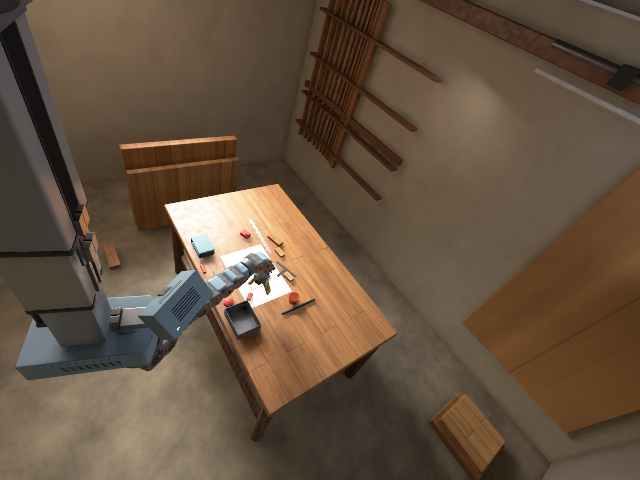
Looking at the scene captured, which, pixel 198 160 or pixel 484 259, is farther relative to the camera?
pixel 198 160

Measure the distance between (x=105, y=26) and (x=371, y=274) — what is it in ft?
10.275

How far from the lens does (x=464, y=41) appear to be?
219.1 centimetres

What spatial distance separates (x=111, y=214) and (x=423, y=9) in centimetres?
321.1

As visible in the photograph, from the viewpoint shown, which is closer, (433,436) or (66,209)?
(66,209)

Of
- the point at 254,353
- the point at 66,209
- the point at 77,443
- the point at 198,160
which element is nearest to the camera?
the point at 66,209

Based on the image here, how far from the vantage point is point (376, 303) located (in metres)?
3.122

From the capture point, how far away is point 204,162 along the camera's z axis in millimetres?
2834

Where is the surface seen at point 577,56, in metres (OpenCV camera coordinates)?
(1.379, -0.983, 1.686)

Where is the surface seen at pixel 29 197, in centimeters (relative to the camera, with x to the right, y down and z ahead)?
(-47.0, -6.9, 50.9)

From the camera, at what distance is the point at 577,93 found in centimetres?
173.6

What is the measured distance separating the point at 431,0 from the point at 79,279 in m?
2.684

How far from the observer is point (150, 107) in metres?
3.011

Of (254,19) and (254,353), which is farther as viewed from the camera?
(254,19)

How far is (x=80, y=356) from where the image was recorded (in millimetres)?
868

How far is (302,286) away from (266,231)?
0.535 metres

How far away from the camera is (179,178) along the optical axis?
2777mm

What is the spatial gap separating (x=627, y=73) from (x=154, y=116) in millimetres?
3516

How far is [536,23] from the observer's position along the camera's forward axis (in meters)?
1.854

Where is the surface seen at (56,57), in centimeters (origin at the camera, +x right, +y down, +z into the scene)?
(-200.0, -138.5, 239.0)

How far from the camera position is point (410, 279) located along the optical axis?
3.159 m

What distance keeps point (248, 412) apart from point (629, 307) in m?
2.450

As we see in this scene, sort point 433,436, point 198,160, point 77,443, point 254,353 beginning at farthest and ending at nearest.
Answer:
1. point 198,160
2. point 433,436
3. point 77,443
4. point 254,353
